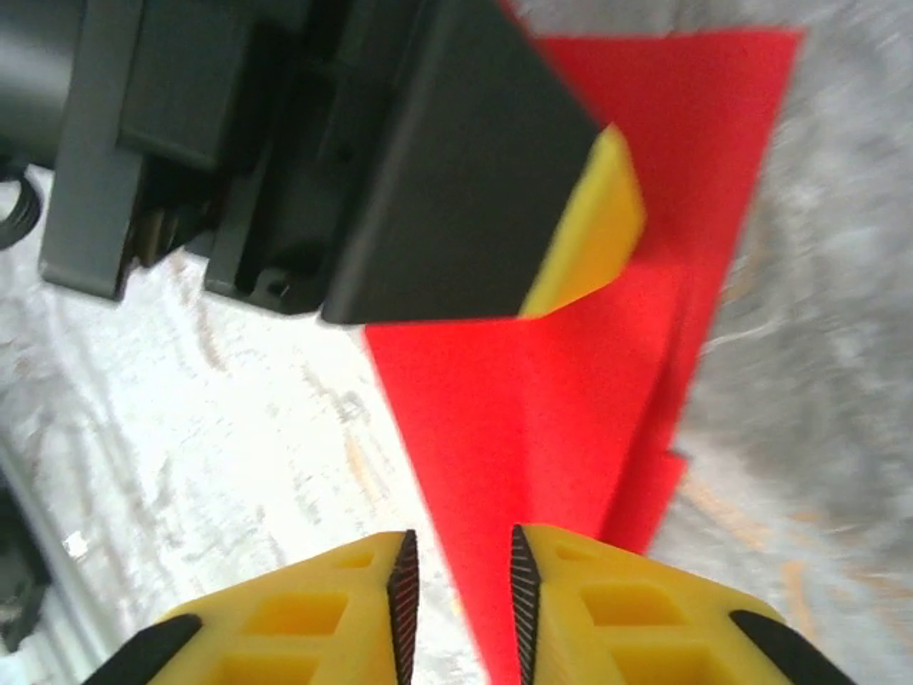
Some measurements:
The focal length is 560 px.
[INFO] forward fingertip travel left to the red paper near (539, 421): 6.0 cm
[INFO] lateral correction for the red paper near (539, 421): right
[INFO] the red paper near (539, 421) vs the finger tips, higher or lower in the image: higher
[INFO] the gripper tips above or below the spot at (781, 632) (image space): above
